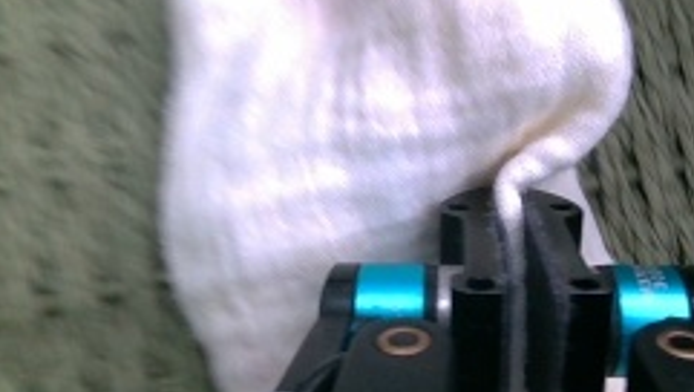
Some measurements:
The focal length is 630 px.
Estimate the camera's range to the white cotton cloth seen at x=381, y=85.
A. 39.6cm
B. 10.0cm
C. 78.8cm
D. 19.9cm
B.
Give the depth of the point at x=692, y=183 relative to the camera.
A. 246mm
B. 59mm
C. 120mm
C.
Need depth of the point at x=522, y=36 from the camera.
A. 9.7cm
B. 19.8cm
A.
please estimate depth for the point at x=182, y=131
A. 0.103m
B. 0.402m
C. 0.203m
A.
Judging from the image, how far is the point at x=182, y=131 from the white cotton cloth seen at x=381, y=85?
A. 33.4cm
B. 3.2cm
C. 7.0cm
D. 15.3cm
B.
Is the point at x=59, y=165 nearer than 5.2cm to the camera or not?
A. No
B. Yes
A.
